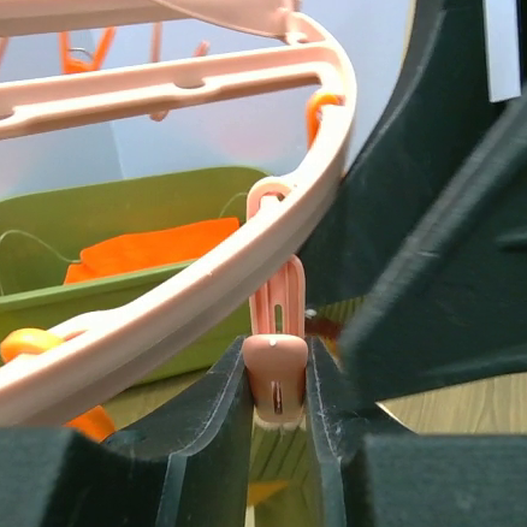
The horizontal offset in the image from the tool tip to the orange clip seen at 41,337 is 4.4cm to the left.
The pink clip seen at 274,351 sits 2.7cm from the gripper's fingertips.
